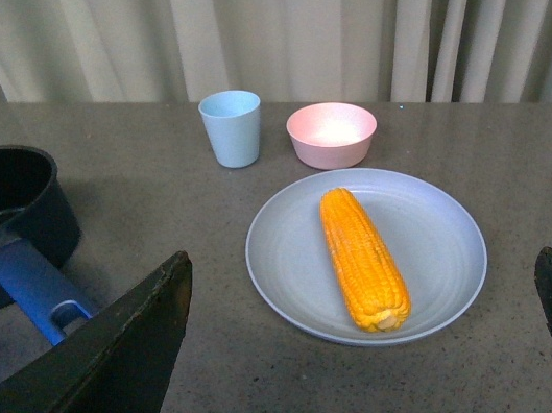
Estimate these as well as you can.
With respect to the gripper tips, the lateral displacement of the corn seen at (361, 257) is 2 centimeters right.
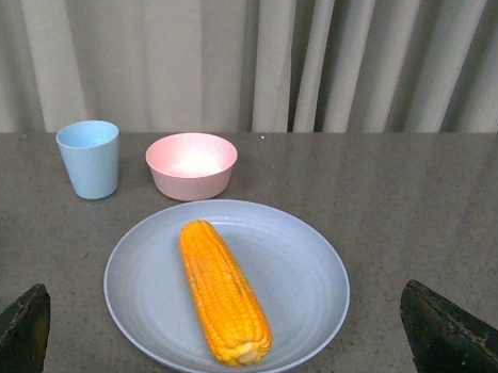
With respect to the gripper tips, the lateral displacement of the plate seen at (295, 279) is 10 centimeters right.
